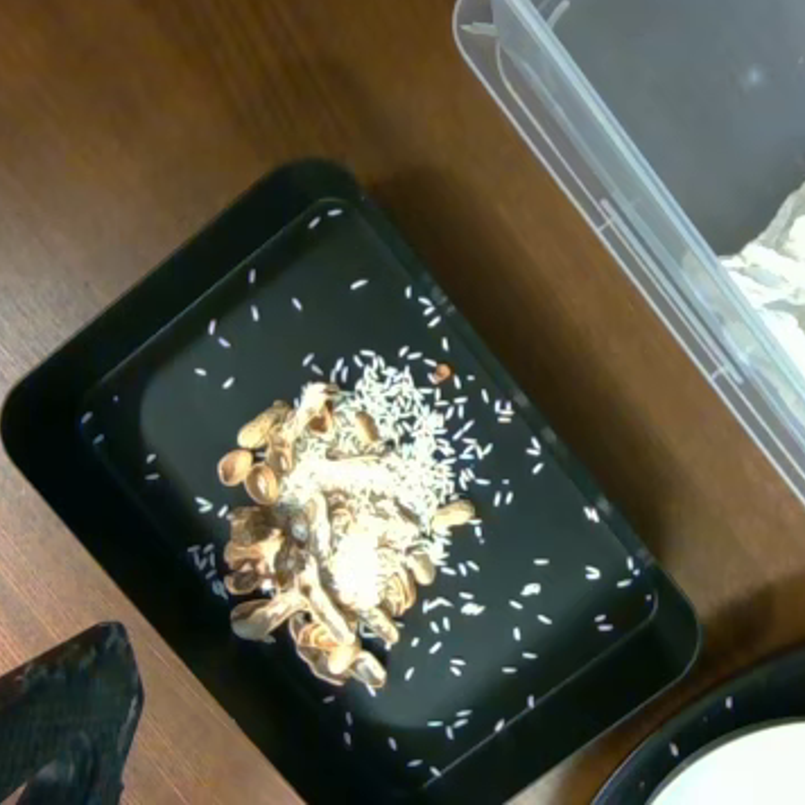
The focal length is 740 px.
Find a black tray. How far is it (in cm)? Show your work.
Pixel: (297, 283)
Edge pixels: (184, 656), (518, 390)
Span in pixels = √((518 − 184)² + (656 − 390)²) = 427 px
Actual span ≈ 18.9 cm
Distance from the camera = focal length × actual span ÷ span in pixels = 740 × 18.9 ÷ 427 = 32.8 cm
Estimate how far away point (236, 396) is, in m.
0.338
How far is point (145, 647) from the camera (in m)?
0.349
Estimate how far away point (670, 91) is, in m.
0.324
